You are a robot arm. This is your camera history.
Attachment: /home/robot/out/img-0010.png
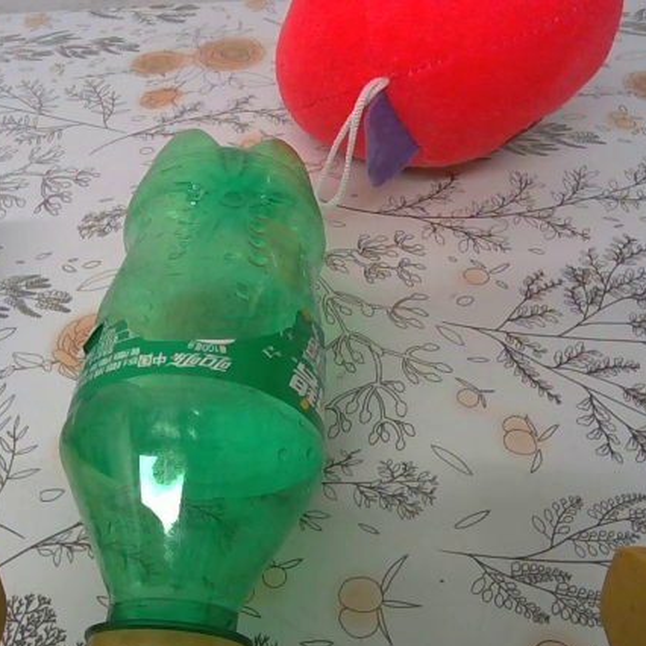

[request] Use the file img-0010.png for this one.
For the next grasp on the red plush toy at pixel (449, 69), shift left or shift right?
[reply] Right, as far as I can tell.
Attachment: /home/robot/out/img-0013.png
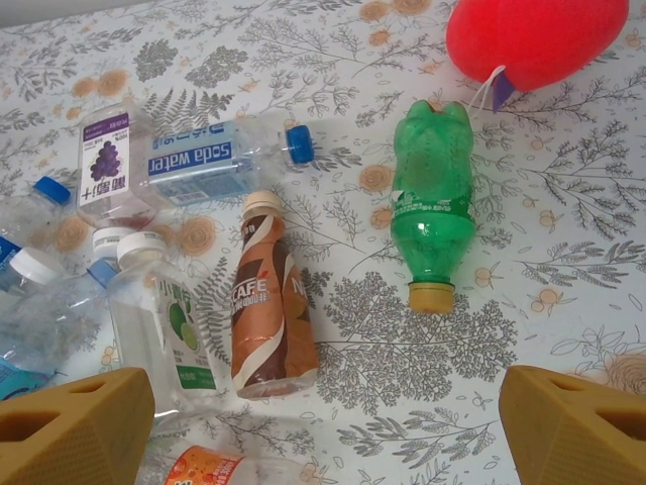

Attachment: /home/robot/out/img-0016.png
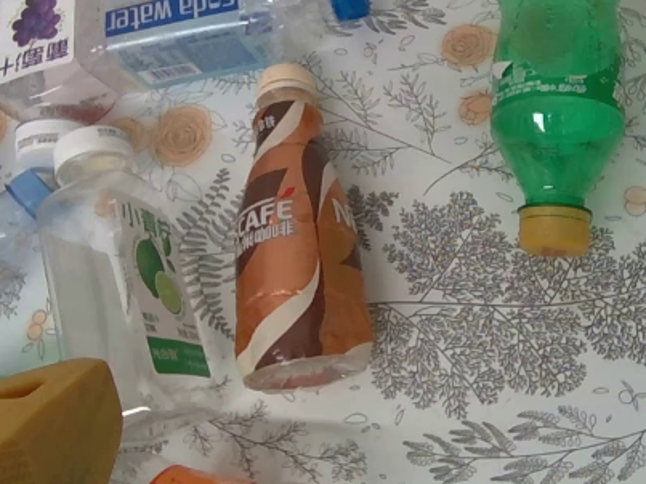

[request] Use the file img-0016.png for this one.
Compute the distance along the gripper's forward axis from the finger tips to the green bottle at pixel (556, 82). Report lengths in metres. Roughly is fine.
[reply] Looks like 0.19 metres.
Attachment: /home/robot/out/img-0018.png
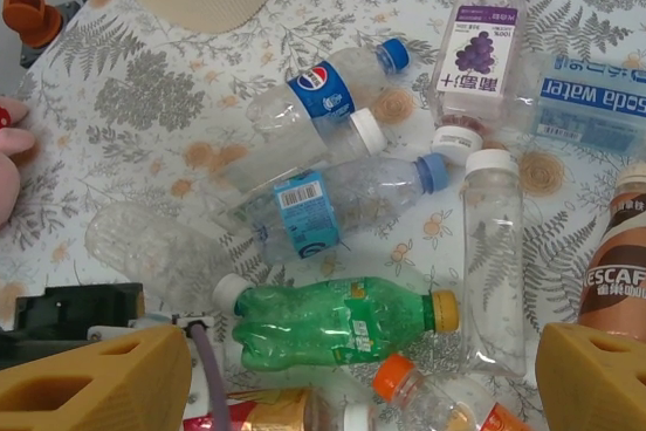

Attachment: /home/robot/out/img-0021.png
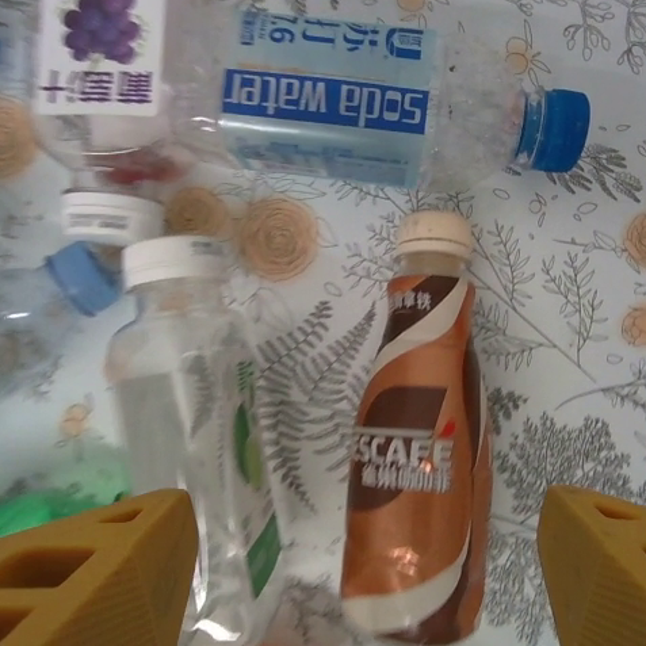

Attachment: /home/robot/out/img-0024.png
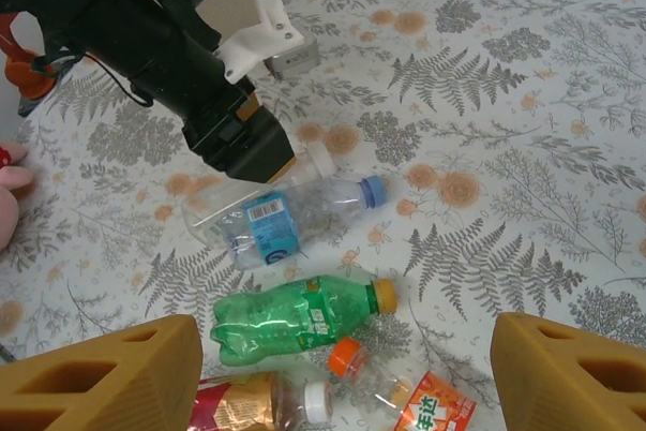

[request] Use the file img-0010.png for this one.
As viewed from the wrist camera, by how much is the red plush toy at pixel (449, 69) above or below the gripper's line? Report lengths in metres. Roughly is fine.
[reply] Target offset 0.07 metres up.
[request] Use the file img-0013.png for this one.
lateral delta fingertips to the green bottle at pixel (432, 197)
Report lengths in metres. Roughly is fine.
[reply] Something like 0.07 metres to the right.
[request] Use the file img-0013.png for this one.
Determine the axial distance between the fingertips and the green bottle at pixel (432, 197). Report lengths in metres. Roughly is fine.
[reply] That'd be 0.19 metres.
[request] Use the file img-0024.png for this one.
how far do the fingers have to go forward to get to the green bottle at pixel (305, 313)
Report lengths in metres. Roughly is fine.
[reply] Looks like 0.20 metres.
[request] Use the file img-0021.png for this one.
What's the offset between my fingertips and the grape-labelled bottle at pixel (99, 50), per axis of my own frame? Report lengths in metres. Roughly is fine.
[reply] That's 0.11 metres to the left, 0.08 metres up and 0.17 metres forward.
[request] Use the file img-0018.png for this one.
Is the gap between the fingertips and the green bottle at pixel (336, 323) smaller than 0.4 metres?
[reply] yes
